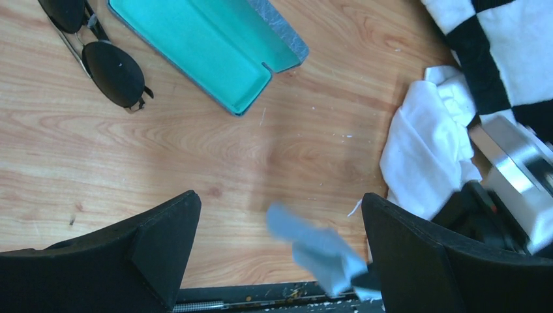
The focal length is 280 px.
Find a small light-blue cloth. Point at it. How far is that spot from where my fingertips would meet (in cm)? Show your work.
Where the fingertips would meet: pixel (280, 194), depth: about 14.9 cm
Small light-blue cloth: pixel (323, 253), depth: about 27.4 cm
Ahead = object depth - fingertip depth = 27.4 - 14.9 = 12.5 cm
Right of the fingertips: about 4.2 cm
Down from the fingertips: about 7.4 cm
Straight-line distance = sqrt(ahead^2 + right^2 + down^2) = sqrt(12.5^2 + 4.2^2 + 7.4^2) = 15.1 cm
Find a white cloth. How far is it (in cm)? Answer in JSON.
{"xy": [427, 166], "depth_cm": 38.4}
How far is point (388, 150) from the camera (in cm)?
40.8
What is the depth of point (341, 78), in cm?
37.9
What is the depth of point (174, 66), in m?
0.29
